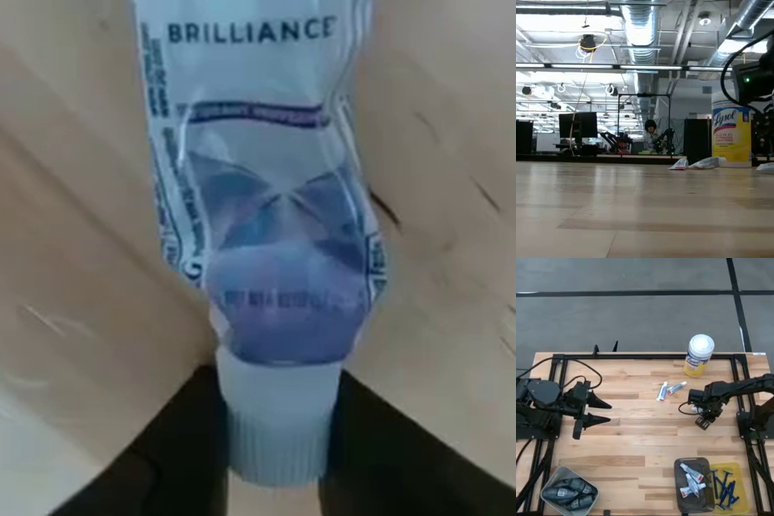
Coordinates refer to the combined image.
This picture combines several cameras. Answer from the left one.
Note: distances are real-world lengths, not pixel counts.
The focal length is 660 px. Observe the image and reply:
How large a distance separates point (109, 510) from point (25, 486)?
0.177 ft

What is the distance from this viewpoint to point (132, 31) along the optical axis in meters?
0.074

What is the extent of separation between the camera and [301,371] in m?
0.084

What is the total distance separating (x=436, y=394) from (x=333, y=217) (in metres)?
0.043

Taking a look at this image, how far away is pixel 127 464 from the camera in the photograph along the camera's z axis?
0.229 feet

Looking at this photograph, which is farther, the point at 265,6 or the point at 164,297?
the point at 164,297

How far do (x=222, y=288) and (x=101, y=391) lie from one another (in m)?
0.032

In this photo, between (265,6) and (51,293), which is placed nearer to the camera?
(265,6)

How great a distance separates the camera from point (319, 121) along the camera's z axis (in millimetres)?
73

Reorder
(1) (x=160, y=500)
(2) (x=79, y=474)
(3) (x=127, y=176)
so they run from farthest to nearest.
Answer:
(2) (x=79, y=474) > (3) (x=127, y=176) > (1) (x=160, y=500)

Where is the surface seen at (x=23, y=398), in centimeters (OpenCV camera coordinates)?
(-3.6, 2.1, 9.7)

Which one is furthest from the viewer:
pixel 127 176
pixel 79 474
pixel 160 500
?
pixel 79 474

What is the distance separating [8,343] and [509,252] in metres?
0.072

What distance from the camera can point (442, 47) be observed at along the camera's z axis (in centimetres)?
7.9

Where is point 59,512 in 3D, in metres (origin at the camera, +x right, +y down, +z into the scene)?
(-0.019, 0.024, 0.060)

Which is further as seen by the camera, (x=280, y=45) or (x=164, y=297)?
(x=164, y=297)

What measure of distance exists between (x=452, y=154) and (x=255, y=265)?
0.030m

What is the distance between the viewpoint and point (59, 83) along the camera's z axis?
0.249ft

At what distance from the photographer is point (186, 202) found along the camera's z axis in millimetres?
76

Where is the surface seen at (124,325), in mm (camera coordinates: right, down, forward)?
(-19, 10, 92)

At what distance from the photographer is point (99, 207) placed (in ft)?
0.274

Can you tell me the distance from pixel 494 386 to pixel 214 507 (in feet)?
0.186

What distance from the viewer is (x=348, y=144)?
0.248 feet
